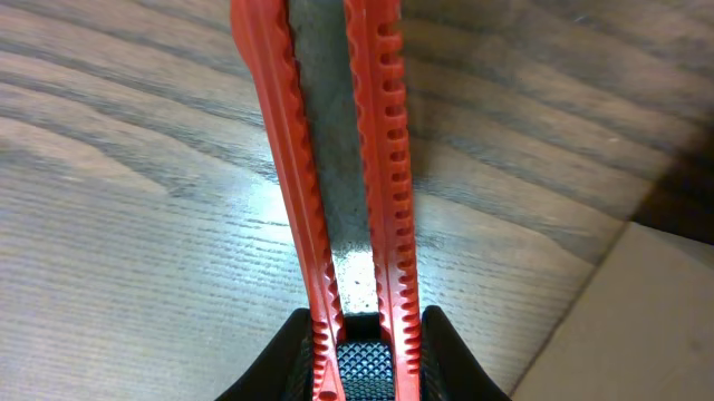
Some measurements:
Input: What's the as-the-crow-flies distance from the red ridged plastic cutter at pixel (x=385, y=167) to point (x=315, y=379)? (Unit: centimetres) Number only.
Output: 5.7
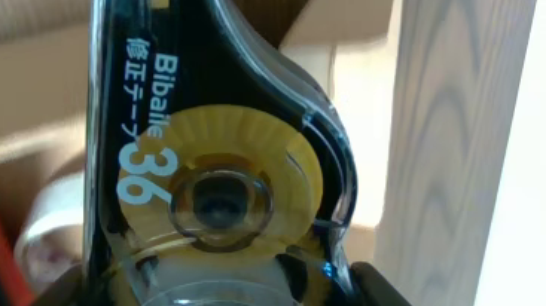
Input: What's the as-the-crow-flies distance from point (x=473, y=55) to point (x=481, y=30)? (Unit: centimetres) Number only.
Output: 2.4
